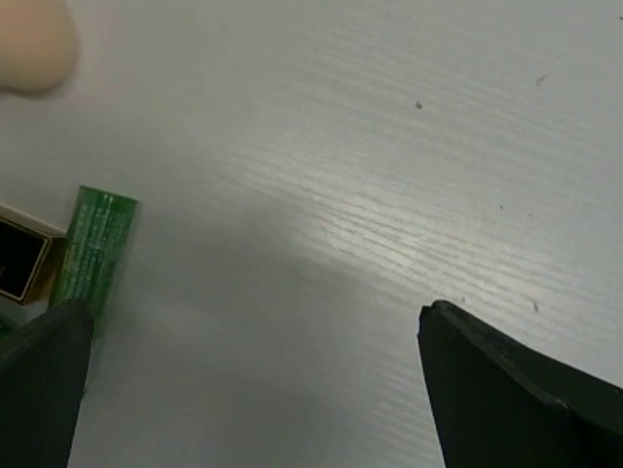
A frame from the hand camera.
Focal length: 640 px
As far as I can tell, point (477, 234) is 8 in from the camera.
As far as I can tell, point (34, 429) is 4 in from the camera.
As far as I can tell, point (18, 382) is 4 in from the camera.
As far as I can tell, point (573, 7) is 9 in from the camera.
As far as I can tell, point (501, 168) is 8 in from the camera.
As far as I can tell, point (461, 346) is 5 in from the camera.
